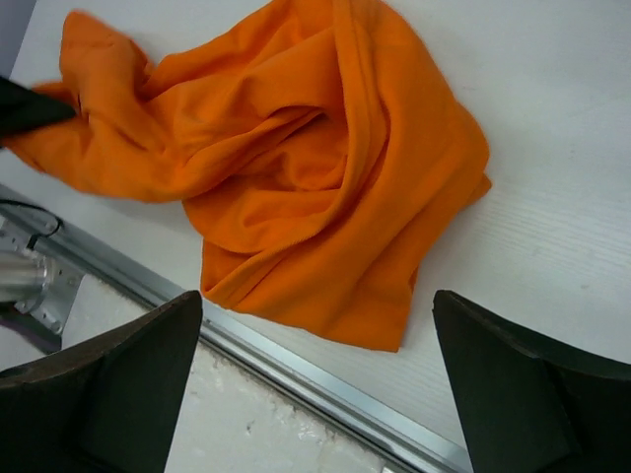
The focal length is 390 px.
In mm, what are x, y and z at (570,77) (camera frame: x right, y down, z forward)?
(186, -121, 286)

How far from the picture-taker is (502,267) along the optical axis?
289 millimetres

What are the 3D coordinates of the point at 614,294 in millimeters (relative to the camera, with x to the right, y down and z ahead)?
(199, 37, 260)

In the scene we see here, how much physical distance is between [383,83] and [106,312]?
1.301 feet

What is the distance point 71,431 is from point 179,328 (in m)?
0.06

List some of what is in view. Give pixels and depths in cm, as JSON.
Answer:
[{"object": "trousers", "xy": [315, 177], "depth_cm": 34.4}]

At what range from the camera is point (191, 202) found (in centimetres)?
37.3

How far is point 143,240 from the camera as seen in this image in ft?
1.45

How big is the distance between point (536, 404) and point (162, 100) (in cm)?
42.5

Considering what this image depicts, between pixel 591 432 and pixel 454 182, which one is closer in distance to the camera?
pixel 591 432

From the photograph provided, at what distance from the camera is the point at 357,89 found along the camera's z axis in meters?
0.24

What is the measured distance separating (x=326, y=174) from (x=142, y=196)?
171mm

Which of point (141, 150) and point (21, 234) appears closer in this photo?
point (141, 150)

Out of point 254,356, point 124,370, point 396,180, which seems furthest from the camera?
point 254,356

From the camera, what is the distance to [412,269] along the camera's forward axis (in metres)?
0.30

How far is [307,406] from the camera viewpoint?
0.34 m

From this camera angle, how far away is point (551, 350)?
3.32 inches

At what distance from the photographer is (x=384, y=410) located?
0.31m
